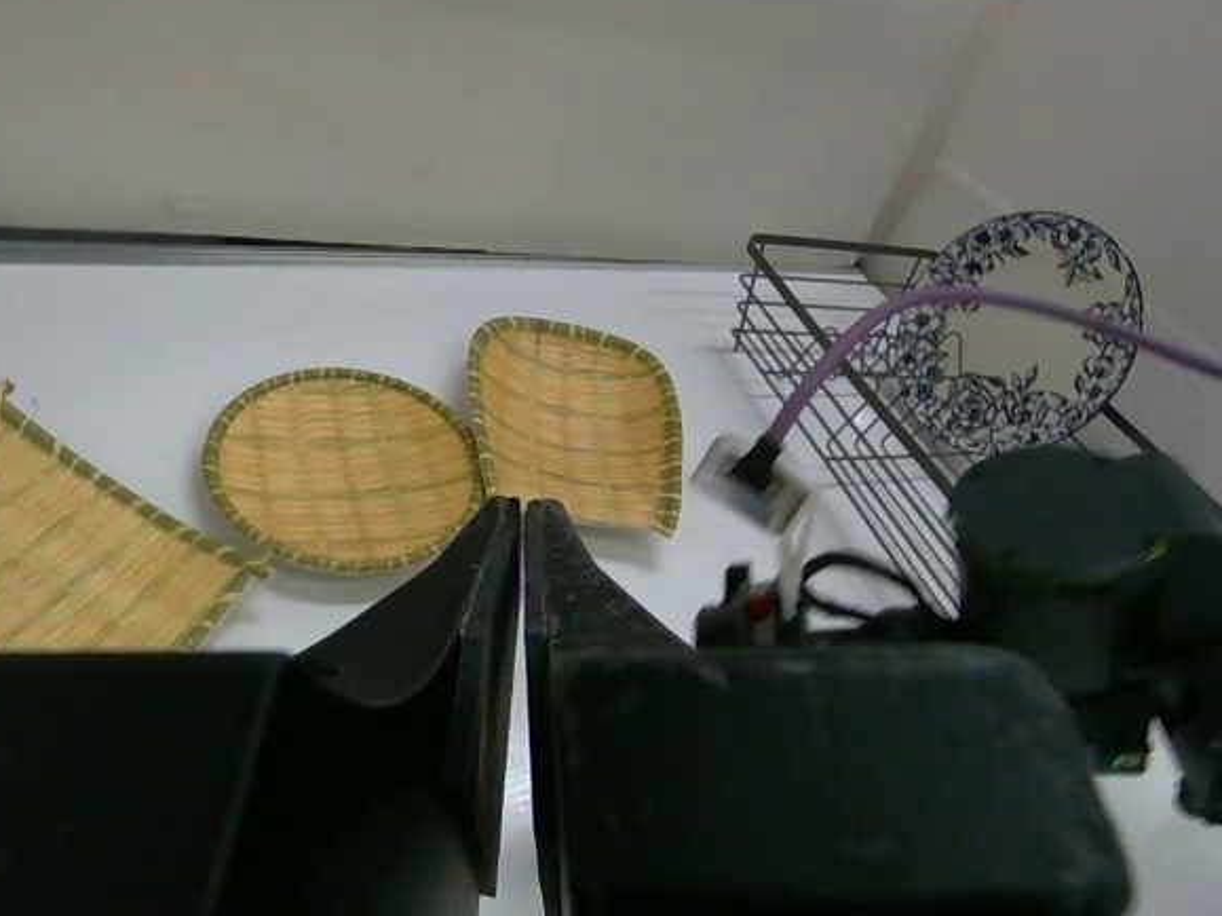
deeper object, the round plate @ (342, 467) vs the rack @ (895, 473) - The rack.
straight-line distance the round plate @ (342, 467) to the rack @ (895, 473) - 47cm.
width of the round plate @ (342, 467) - 17cm.
